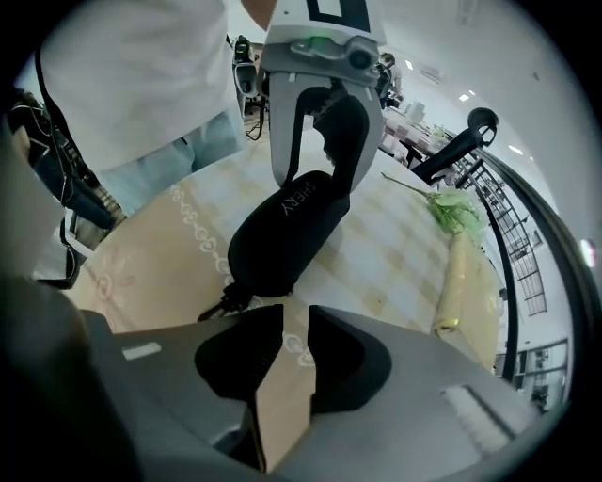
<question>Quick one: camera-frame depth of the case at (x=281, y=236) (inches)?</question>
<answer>4.0 inches</answer>
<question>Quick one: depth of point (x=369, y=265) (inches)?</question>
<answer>6.3 inches</answer>
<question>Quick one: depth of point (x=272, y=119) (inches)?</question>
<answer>3.3 inches</answer>
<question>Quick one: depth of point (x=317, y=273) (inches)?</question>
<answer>5.7 inches</answer>
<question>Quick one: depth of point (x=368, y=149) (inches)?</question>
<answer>4.1 inches</answer>
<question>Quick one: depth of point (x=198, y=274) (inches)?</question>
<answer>4.8 inches</answer>
